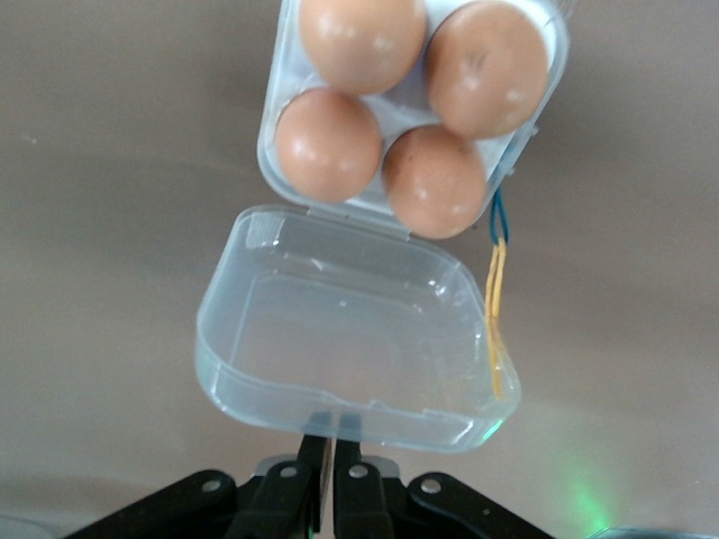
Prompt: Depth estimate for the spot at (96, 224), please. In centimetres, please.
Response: 24.0

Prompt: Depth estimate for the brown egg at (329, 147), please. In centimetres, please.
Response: 16.2

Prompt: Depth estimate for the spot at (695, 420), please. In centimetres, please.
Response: 38.0

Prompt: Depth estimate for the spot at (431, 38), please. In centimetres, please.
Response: 15.3

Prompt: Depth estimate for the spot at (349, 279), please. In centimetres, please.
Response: 21.4

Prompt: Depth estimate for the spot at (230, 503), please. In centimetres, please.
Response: 10.9

